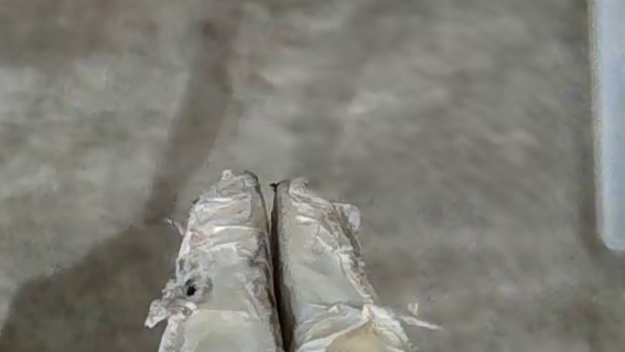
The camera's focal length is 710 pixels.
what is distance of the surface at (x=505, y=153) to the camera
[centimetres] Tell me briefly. Relative to the camera, the surface at (x=505, y=153) sits at a depth of 53.1 cm.
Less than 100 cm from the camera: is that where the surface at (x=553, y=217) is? yes
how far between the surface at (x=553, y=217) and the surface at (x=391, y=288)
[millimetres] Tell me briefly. The straight-line distance between the surface at (x=553, y=217) and the surface at (x=391, y=288) is 125 mm.
